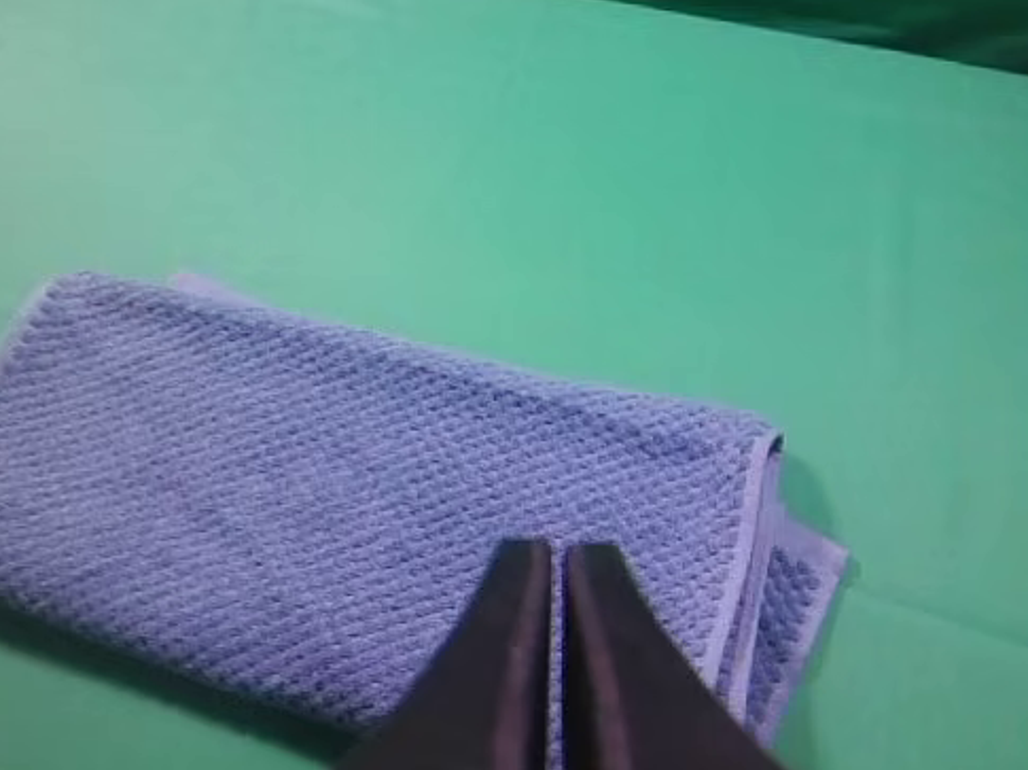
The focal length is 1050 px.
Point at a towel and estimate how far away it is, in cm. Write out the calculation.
Location: (261, 499)
Edges: (321, 718), (411, 345)
Span in pixels = √((411 - 321)² + (718 - 345)²) = 384 px
Actual span ≈ 18.1 cm
Distance = focal length · actual span / span in pixels = 1050 · 18.1 / 384 = 49.5 cm
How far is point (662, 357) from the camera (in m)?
0.550
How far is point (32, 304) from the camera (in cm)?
56.3
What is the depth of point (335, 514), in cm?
49.2
